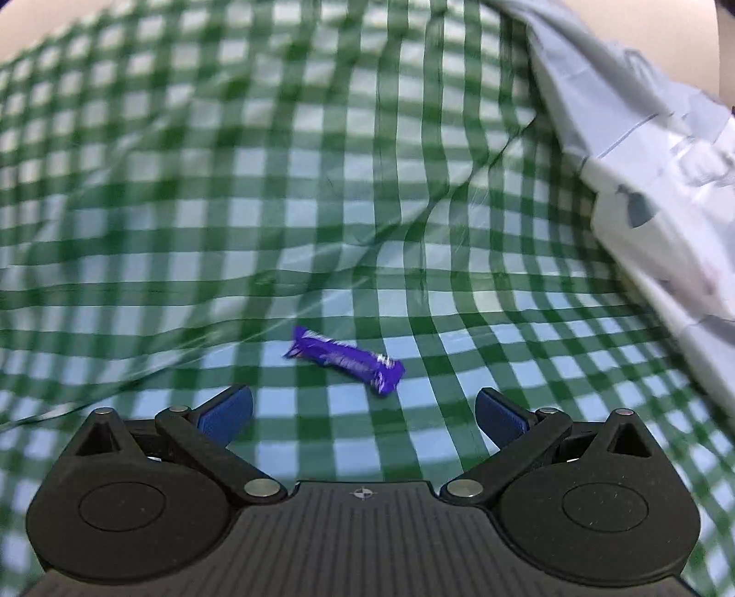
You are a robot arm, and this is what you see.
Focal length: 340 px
> Taking 27 inches as the threshold, is pixel 322,137 beyond it from the camera? True or false?
false
> Estimate the distance from the camera to pixel 483,79. In inches, please.
approx. 14.9 inches
> Find which of pixel 157,109 and pixel 622,239 lies farther from the camera.
pixel 622,239
> From where this photo was taken, how far away is pixel 274,199? In inches, please.
approx. 13.4 inches
> Tell me the distance from the viewpoint to pixel 123,332. In inches, please.
approx. 11.2 inches
> How far is pixel 642,409 from where the picture was taken? In inches, please.
approx. 10.4 inches
